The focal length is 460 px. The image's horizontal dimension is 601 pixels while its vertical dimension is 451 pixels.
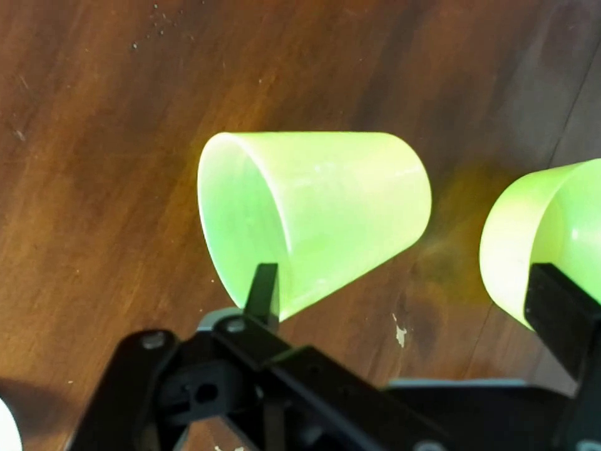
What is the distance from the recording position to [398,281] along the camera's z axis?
270mm

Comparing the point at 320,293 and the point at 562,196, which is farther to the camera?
the point at 562,196

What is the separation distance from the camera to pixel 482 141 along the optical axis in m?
0.284

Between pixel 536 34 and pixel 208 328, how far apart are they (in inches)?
11.33

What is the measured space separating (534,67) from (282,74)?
0.180 meters

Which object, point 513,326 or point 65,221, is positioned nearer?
point 65,221

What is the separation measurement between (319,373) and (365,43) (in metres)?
0.194

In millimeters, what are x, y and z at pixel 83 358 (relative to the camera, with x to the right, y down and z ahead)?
(-92, 57, 198)

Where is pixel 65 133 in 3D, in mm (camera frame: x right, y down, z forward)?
(-92, -36, 183)

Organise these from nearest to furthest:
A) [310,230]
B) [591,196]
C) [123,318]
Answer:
[310,230] → [123,318] → [591,196]

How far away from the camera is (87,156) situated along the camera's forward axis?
18.8 cm

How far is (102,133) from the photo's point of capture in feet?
0.621

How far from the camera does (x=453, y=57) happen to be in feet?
0.866

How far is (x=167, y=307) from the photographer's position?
211 millimetres

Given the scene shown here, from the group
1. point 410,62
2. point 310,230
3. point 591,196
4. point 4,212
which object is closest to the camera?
point 310,230

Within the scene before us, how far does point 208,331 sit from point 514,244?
0.689 feet

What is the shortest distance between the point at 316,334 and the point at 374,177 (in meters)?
0.107

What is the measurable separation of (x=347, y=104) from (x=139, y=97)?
0.333ft

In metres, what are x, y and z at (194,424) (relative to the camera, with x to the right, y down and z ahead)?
(-0.052, 0.097, 0.225)

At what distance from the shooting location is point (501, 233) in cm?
27.7

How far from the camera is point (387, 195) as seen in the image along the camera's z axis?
7.20 inches

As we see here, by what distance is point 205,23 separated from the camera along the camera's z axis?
20.1 centimetres

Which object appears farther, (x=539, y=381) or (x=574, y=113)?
(x=539, y=381)
